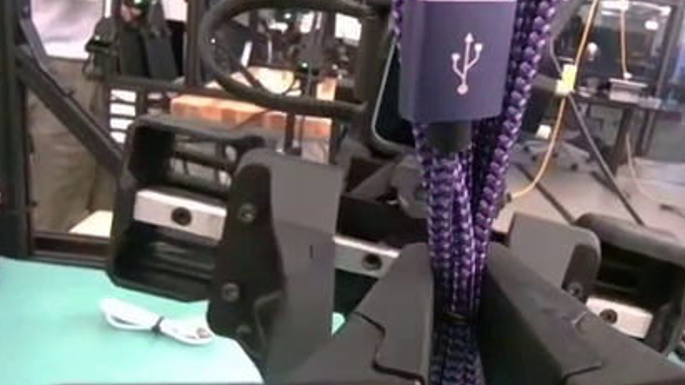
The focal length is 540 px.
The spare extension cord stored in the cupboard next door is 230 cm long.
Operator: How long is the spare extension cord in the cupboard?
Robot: The spare extension cord is 230 cm long.
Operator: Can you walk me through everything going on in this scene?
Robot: A dark gripper is holding a bundled purple braided cable, with a purple connector housing marked with a USB symbol near the top. Behind it are more black and silver mechanical parts above a mint-green surface, where a coiled white cable lies tied with a dark band. The background looks like a workspace with black frames, a table, and orange and yellow cords.
Operator: The spot at pixel (x=607, y=297) vs the point at (x=460, y=25), which is nearer the lens? Tell me briefly.
Robot: Looks like the point at (x=460, y=25).
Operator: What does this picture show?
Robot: It shows a gripper holding a bundle of purple braided USB cable over a mint-green surface with a coiled white cable on it.
